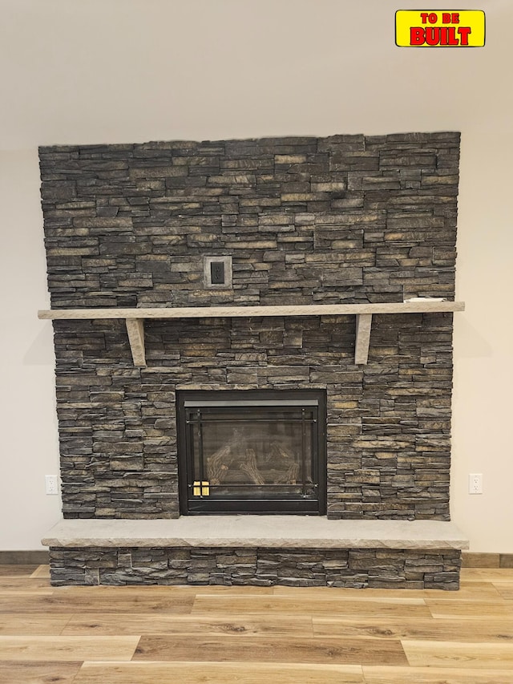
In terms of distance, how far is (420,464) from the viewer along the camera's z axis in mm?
2807

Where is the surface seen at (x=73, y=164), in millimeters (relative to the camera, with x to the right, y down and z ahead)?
(-929, -898, 2744)

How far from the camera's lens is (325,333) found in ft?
9.12

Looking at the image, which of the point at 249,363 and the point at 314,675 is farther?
the point at 249,363

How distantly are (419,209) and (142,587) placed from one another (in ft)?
7.68

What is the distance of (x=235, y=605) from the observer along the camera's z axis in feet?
8.30

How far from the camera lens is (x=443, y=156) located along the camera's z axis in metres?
2.66

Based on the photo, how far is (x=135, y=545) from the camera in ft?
8.75

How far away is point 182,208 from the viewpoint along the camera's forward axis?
2740 mm

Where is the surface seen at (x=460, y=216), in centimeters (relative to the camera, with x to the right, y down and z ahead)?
(103, -63, 273)

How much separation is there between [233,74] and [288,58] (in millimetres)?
236

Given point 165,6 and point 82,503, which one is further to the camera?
point 82,503

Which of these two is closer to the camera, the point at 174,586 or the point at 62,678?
the point at 62,678

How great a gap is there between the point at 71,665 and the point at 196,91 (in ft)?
7.89

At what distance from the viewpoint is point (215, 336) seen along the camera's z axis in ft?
9.23

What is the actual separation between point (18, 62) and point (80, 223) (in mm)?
805

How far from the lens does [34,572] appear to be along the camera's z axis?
2902mm

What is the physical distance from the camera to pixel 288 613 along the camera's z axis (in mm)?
2457

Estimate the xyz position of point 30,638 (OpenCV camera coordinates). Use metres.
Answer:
(-0.98, 1.28, 2.34)

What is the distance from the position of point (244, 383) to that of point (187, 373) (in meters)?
0.30

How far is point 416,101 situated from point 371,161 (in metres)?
0.35
